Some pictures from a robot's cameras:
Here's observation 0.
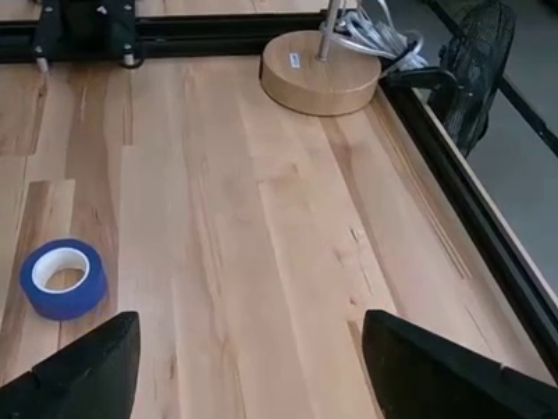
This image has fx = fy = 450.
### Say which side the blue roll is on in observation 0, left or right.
Left

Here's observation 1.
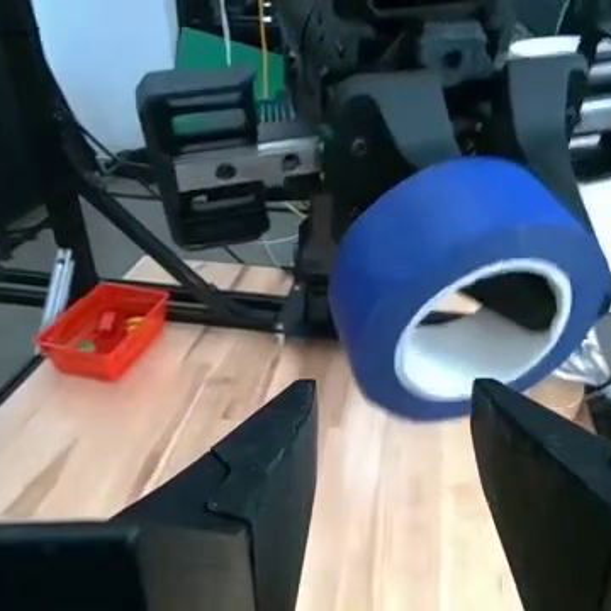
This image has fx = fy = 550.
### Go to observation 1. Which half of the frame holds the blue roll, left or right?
Right

